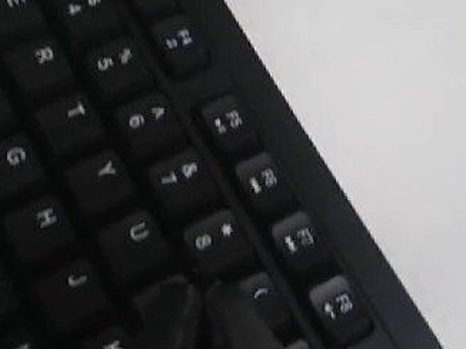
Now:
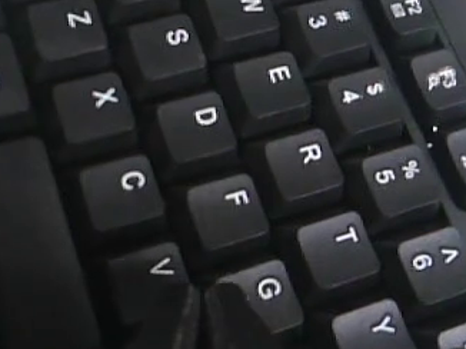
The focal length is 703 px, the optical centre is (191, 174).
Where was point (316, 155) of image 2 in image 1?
[47, 54]
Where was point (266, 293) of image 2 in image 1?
[12, 159]
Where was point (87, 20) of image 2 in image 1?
out of view
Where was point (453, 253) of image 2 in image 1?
[158, 109]
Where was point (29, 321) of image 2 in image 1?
out of view
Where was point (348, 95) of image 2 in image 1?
[70, 6]
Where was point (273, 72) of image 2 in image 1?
out of view
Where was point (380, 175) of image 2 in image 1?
[99, 61]
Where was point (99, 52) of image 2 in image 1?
out of view
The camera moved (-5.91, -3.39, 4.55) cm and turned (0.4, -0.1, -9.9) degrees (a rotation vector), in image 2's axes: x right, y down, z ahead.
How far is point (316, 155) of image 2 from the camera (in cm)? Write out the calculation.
In image 1: (47, 54)
Lens distortion: small
With the camera's turn undone = (47, 54) rotated by (-0.4, 0.1, 9.9) degrees = (71, 36)
Disparity in x = 71 - 316 = -245 px
Pixels from centre = 71 - 191 = -120 px
Depth = (focal length * move right - pixels from centre * move ahead) / disparity = (703 * (-5.91) - (-120) * 4.55) / (-245) = (-4154.73 - (-546)) / (-245) = -3608.73 / (-245) = 14.7 cm
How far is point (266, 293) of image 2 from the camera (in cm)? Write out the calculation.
In image 1: (12, 159)
Lens distortion: small
With the camera's turn undone = (12, 159) rotated by (-0.4, 0.1, 9.9) degrees = (18, 133)
Disparity in x = 18 - 266 = -248 px
Pixels from centre = 18 - 191 = -173 px
Depth = (focal length * move right - pixels from centre * move ahead) / disparity = (703 * (-5.91) - (-173) * 4.55) / (-248) = (-4154.73 - (-787.15)) / (-248) = -3367.58 / (-248) = 13.6 cm
